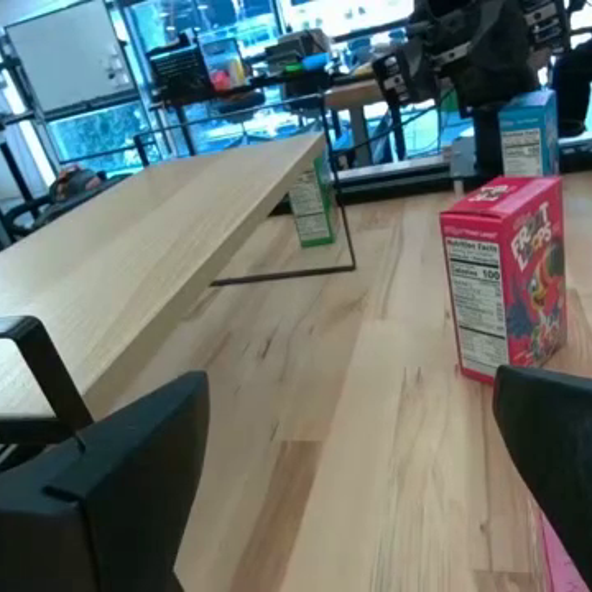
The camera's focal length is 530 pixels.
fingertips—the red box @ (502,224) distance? The distance separating the red box @ (502,224) from the fingertips is 21.7cm.
